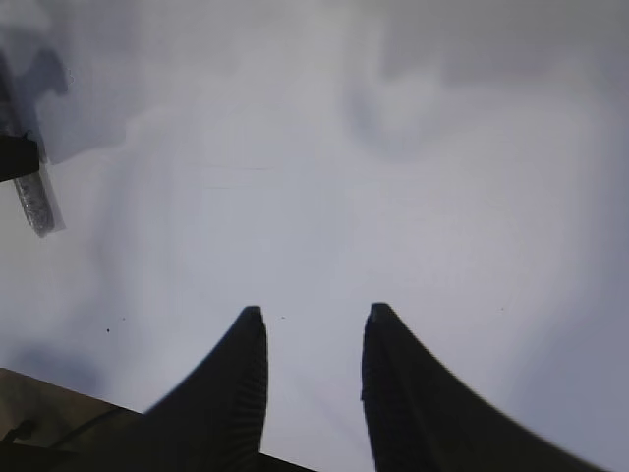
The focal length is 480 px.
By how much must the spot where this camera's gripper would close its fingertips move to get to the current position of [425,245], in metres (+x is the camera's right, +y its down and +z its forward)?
(0.062, -0.010, 0.150)

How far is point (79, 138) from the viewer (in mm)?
330

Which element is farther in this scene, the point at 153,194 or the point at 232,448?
the point at 153,194

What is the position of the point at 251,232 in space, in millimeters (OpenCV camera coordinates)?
(-42, 10, 306)

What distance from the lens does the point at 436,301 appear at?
0.278 metres

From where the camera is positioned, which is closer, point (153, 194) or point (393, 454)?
point (393, 454)

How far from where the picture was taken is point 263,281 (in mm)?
313

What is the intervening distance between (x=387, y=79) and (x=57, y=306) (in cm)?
30.9

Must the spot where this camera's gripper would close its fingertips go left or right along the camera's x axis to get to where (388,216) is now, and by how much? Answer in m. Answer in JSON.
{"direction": "right", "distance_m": 0.042}

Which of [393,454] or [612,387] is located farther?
[612,387]

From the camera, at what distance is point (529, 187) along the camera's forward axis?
0.245 meters

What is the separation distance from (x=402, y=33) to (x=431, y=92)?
0.033 m

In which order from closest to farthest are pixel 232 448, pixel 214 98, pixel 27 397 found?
pixel 232 448 → pixel 214 98 → pixel 27 397

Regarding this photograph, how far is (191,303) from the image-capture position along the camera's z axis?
33.8 centimetres

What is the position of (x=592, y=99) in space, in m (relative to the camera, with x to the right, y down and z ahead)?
(0.128, -0.055, 0.226)

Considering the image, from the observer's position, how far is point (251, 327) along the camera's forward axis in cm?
10.2

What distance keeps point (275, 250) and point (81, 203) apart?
0.151 m

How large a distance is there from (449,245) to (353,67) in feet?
0.361

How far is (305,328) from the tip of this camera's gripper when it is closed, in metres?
0.198

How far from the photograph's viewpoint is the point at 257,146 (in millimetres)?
288

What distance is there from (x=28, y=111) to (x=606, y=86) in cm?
35.3

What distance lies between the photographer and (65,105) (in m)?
0.327

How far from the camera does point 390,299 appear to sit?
0.288 meters

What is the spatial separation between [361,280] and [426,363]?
0.664 feet

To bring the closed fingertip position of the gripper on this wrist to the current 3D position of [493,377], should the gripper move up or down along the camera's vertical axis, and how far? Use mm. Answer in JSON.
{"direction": "down", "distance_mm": 67}

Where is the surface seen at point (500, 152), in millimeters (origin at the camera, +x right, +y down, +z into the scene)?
(93, -33, 245)

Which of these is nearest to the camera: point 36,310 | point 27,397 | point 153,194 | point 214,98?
point 214,98
